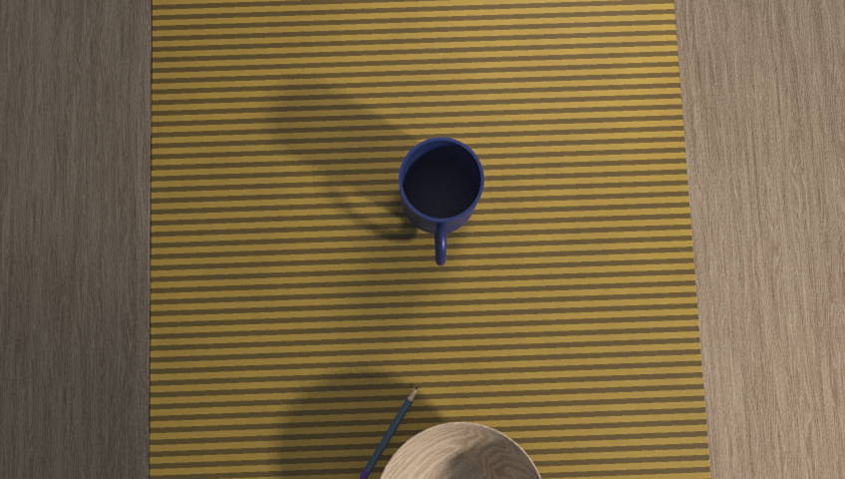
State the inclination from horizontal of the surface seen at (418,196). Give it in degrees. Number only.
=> 0
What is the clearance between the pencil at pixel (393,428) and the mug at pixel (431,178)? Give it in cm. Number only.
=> 12.6
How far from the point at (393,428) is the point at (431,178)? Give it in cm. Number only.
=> 25.7
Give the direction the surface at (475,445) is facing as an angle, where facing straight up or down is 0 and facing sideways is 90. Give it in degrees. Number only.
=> 54
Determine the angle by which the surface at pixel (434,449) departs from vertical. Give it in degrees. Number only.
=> 37
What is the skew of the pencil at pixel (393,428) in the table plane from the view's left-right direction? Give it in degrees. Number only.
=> 59
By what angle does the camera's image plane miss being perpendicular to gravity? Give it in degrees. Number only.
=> 6
